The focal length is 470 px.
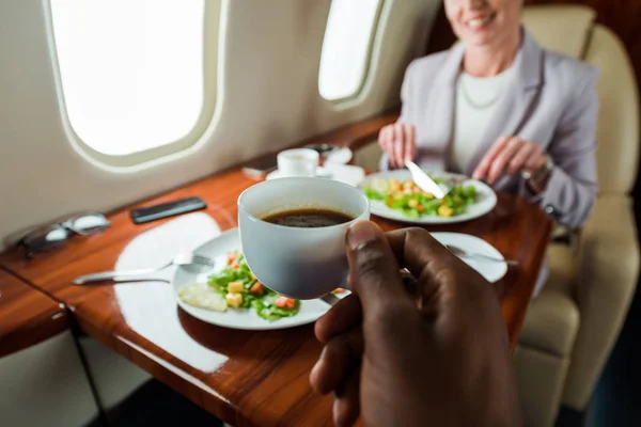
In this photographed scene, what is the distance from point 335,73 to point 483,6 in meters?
0.86

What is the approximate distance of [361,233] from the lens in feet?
1.30

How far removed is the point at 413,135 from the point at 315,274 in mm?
895

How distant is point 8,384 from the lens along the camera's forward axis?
68 centimetres

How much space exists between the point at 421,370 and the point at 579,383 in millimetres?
1315

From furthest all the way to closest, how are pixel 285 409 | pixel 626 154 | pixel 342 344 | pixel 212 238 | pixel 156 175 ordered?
pixel 626 154
pixel 156 175
pixel 212 238
pixel 285 409
pixel 342 344

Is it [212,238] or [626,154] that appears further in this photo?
[626,154]

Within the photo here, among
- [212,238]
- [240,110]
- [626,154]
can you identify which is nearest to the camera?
[212,238]

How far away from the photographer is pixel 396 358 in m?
0.34

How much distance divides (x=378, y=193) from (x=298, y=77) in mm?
648

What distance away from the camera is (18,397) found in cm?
69

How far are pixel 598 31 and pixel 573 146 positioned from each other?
689mm

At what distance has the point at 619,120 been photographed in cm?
157

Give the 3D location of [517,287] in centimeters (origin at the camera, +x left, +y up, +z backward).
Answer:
(-31, -12, -73)

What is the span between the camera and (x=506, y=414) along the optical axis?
1.22ft

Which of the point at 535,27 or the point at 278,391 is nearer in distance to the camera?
the point at 278,391

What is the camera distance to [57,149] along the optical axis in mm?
889

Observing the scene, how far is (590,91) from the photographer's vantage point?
124 centimetres

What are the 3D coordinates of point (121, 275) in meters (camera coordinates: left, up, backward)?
(0.31, -0.10, -0.72)

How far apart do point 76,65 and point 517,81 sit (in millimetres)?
1084

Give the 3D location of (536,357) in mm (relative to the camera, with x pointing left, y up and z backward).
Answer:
(-603, -400, -1301)

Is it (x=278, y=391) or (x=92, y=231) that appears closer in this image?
(x=278, y=391)

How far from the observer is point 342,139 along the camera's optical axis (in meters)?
1.69
